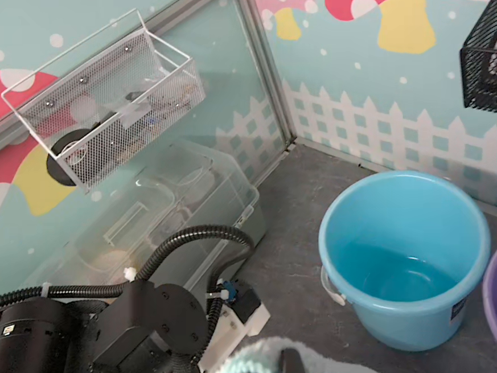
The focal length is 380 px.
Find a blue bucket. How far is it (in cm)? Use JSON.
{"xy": [404, 233], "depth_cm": 63.8}
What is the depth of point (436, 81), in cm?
67.6
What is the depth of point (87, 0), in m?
0.654
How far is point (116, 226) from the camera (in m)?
0.708
